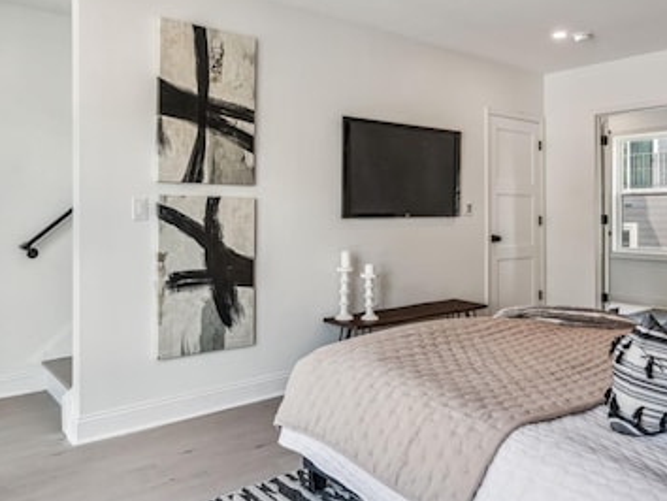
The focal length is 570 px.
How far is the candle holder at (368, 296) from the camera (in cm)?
383.6
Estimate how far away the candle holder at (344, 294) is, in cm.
380.9
